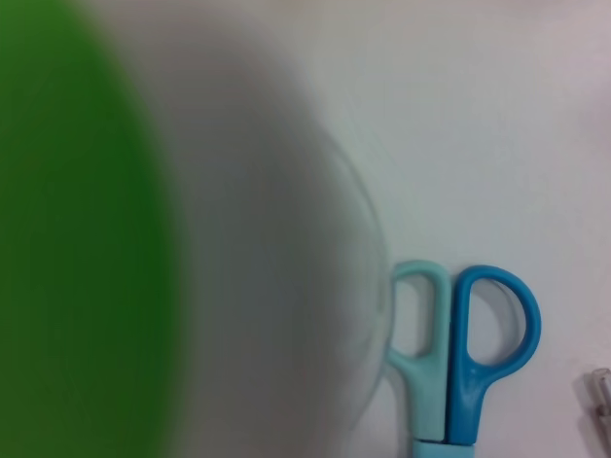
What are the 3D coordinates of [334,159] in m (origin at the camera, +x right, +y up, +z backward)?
(0.009, 0.023, -0.194)

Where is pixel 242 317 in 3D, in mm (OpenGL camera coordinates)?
(-20, -28, -187)

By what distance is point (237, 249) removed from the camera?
7.46 inches

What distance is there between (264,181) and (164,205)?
1.29 inches

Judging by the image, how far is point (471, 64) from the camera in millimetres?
201

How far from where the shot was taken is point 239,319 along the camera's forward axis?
0.614 feet

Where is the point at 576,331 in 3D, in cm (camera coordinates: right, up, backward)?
(8.8, -3.3, -19.5)

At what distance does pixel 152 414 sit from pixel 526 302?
0.402 ft

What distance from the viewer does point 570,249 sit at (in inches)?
7.77

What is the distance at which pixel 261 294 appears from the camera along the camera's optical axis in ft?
0.618

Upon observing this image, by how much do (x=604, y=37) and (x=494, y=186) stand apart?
0.064 m

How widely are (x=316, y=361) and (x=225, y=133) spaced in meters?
0.079

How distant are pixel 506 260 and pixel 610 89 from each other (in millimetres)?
68

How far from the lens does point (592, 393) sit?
0.193 meters

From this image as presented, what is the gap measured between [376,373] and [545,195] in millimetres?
81

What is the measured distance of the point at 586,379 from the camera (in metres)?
0.194

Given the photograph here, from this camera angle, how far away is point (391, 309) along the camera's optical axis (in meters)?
0.191

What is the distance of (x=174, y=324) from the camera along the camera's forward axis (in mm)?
186
